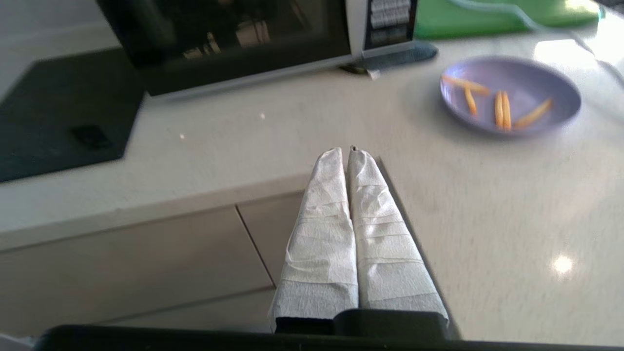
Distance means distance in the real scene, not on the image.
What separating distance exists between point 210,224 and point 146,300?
27.9cm

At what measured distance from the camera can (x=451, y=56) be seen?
59.4 centimetres

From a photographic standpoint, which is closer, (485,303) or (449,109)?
(485,303)

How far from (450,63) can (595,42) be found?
27.5cm

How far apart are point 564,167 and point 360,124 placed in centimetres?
27.3

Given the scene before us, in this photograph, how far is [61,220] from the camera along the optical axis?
16.89 inches

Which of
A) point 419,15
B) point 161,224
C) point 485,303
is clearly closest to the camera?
point 485,303

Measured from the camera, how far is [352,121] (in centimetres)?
50.0

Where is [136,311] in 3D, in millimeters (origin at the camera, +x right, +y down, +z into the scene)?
(-369, 282, 645)

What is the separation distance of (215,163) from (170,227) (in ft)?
0.39

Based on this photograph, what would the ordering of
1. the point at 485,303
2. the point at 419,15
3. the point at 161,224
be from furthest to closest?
the point at 419,15
the point at 161,224
the point at 485,303

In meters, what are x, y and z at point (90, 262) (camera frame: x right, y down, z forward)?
(-0.354, 0.137, 0.493)

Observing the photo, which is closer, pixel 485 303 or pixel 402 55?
pixel 485 303

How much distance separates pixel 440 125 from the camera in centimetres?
47.4

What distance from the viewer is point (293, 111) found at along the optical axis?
0.53 meters

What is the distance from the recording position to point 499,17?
0.63m

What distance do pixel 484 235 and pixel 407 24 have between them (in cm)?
38.3

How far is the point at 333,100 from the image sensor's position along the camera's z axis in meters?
0.54

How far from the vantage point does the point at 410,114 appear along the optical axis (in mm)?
496

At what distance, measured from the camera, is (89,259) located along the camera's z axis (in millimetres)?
487

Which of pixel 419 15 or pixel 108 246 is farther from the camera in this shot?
pixel 419 15

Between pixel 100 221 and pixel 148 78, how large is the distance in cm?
24.3

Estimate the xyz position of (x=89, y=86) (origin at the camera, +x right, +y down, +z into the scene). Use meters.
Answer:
(-0.473, -0.188, 0.658)
